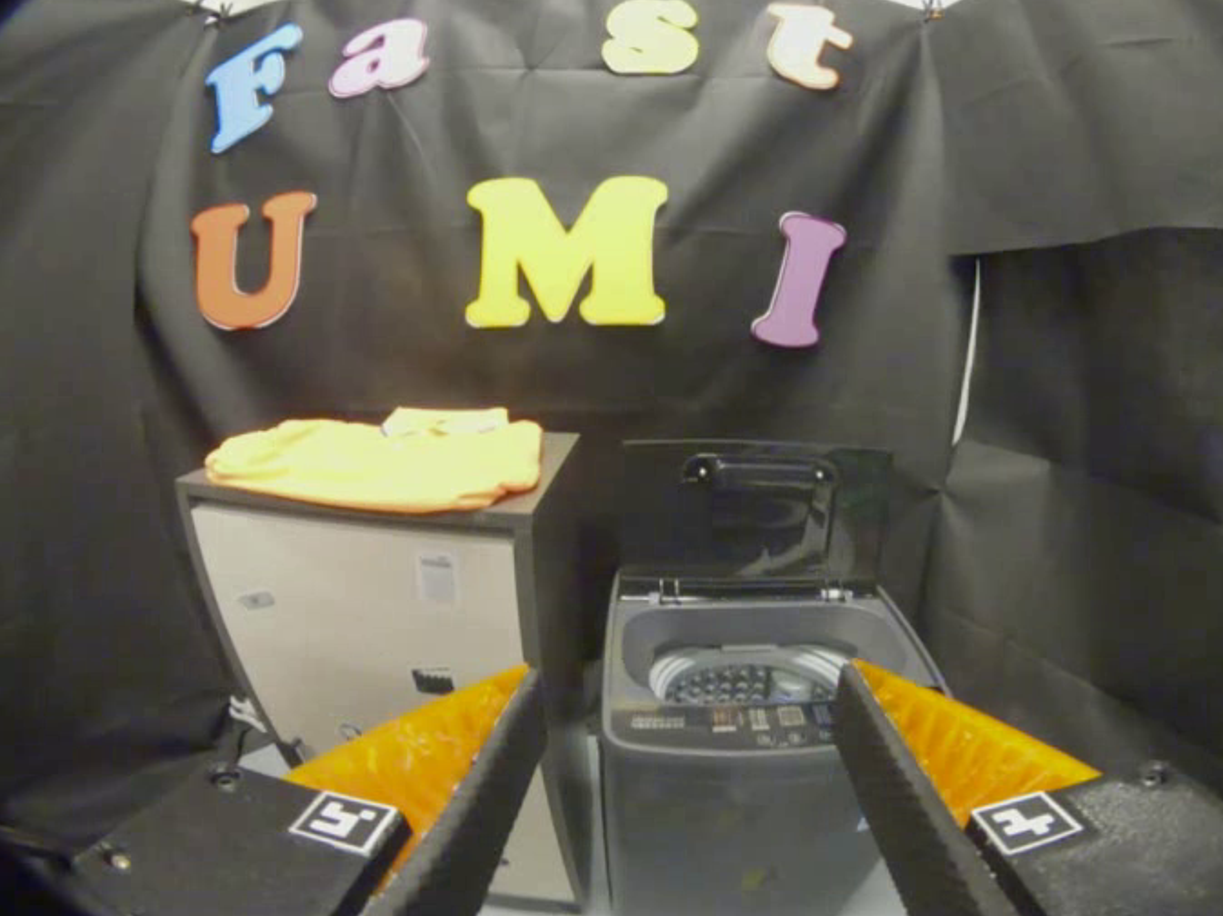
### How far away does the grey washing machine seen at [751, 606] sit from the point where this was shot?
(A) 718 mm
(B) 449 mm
(A)

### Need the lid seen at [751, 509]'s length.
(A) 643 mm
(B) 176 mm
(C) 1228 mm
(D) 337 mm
(D)

